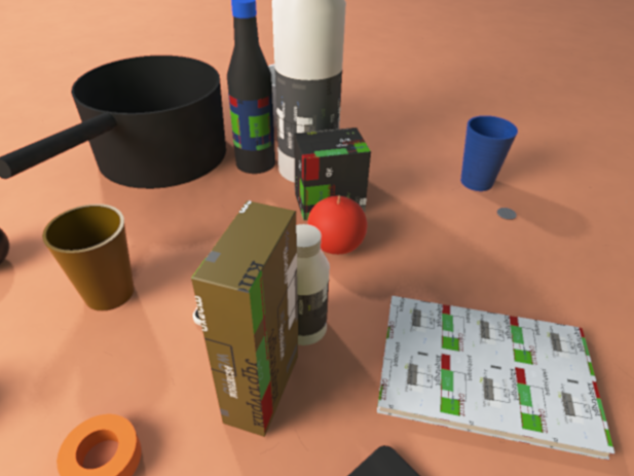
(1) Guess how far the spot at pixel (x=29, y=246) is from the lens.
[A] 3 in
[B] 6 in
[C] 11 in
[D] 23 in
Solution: D
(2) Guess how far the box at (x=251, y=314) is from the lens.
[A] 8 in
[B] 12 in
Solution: B
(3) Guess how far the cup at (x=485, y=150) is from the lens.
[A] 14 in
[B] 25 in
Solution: B
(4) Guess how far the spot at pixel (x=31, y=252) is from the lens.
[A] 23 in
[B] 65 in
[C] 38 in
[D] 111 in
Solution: A
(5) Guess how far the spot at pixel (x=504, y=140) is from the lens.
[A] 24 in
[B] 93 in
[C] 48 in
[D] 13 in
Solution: A
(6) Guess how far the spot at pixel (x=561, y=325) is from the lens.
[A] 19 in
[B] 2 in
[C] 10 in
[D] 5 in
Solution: A
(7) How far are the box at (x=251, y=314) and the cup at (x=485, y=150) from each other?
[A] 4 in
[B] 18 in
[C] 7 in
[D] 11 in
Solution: B
